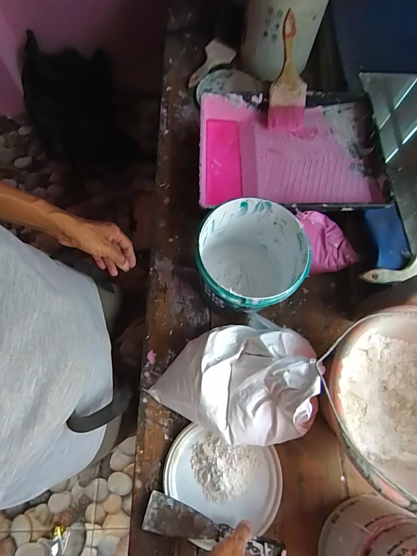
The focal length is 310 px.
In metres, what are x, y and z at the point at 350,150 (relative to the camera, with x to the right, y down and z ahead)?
(0.300, -0.270, 0.651)

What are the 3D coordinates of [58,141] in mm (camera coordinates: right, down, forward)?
(-768, -700, 1571)

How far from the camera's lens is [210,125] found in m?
0.72

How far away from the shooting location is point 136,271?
4.299ft

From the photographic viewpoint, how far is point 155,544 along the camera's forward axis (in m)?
0.46

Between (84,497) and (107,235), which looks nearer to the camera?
(107,235)

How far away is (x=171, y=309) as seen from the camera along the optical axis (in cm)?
57.3

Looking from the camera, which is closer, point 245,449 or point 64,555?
point 245,449

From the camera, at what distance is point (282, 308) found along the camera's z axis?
1.938 ft

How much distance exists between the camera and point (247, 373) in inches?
17.78

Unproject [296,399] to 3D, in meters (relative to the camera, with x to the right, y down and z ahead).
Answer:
(0.114, 0.157, 0.397)

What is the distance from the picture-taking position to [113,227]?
1.623 ft

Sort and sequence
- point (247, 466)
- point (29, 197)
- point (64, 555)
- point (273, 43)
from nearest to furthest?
point (29, 197) < point (247, 466) < point (273, 43) < point (64, 555)

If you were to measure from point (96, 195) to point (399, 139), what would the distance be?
54.36 inches

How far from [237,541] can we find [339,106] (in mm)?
823

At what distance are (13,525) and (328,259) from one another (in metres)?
1.36

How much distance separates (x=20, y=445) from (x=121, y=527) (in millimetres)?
1122

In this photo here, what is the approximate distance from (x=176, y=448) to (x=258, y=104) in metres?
0.70

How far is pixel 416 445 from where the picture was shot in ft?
1.53

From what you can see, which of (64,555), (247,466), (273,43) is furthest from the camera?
(64,555)

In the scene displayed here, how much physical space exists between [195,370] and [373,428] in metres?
0.30

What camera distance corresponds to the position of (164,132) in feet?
2.37

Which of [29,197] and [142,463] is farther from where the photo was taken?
[142,463]
